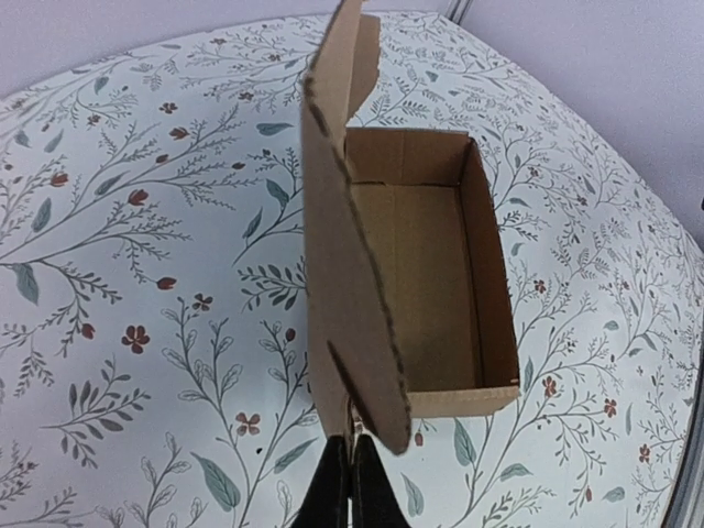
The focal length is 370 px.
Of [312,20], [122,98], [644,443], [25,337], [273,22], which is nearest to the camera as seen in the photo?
[25,337]

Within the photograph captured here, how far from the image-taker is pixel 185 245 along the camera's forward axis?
8.92 inches

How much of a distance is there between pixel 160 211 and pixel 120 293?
6.5 centimetres

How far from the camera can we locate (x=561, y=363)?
252 millimetres

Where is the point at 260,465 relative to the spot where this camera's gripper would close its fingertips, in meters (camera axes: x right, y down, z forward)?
(-0.046, 0.054, 0.077)

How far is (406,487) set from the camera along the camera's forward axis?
0.217ft

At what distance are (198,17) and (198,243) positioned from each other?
1.079 ft

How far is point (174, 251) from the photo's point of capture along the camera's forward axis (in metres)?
0.222

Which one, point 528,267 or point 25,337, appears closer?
point 25,337

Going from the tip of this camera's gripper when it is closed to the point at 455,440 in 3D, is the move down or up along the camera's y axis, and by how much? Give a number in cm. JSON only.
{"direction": "down", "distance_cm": 5.7}

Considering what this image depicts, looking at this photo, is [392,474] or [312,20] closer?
[392,474]

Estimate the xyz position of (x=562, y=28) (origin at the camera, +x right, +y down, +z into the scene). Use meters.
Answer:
(0.403, -0.434, 0.536)

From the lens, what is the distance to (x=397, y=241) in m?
0.259

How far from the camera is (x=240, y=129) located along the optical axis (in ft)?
0.976

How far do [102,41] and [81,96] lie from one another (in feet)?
0.294

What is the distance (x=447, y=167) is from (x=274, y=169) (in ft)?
0.432

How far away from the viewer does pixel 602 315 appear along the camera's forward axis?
29.4cm

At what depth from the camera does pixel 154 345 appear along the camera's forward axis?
0.188 metres

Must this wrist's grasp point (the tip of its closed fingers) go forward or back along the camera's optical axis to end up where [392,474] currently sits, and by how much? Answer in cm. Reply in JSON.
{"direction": "forward", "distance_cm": 8.3}

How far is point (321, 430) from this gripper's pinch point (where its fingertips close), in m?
0.105

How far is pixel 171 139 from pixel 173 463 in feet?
0.783

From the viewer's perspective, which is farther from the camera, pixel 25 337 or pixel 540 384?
pixel 540 384

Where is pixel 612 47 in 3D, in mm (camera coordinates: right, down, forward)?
(471, -377, 483)

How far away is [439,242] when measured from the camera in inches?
10.13

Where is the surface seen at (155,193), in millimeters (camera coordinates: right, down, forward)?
(-138, -47, 242)

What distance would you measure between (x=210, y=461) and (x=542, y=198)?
14.97 inches

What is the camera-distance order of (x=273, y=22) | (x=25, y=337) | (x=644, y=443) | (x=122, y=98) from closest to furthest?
(x=25, y=337) → (x=644, y=443) → (x=122, y=98) → (x=273, y=22)
